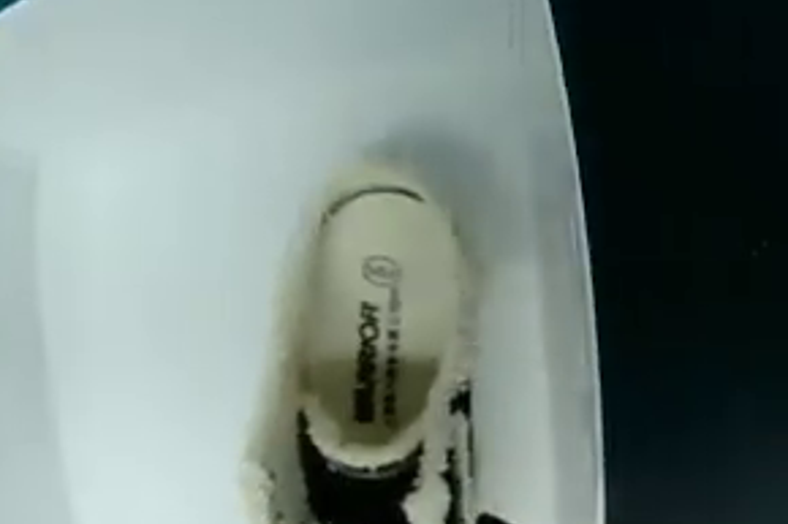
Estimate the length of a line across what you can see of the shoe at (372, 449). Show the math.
True size ≈ 7.4 cm
Edge pixels: (247, 451), (470, 448)
Size in pixels = √((470 − 247)² + (451 − 448)²) = 223 px
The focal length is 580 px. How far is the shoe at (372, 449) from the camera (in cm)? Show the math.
Depth = focal length × true size / size in pixels = 580 × 7.4 / 223 = 19.2 cm
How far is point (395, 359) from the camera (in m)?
0.242
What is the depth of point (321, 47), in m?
0.226
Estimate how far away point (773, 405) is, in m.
0.242
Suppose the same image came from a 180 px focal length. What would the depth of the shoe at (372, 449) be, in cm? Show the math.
Depth = focal length × true size / size in pixels = 180 × 7.4 / 223 = 6.0 cm
